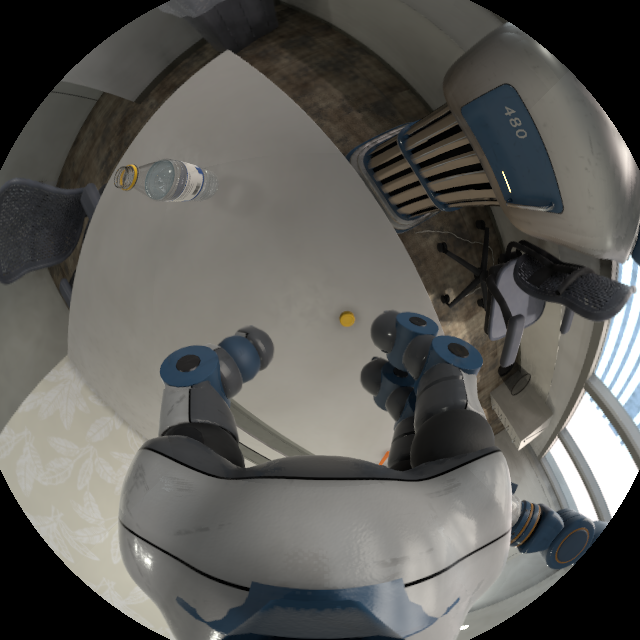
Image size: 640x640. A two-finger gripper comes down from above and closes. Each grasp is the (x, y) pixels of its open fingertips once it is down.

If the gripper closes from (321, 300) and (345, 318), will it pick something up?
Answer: No

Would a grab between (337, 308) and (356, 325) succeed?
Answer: Yes

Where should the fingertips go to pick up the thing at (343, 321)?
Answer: [[334, 320], [359, 314]]

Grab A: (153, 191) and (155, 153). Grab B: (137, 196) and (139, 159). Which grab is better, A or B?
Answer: B

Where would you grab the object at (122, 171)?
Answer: [[134, 198], [144, 157]]

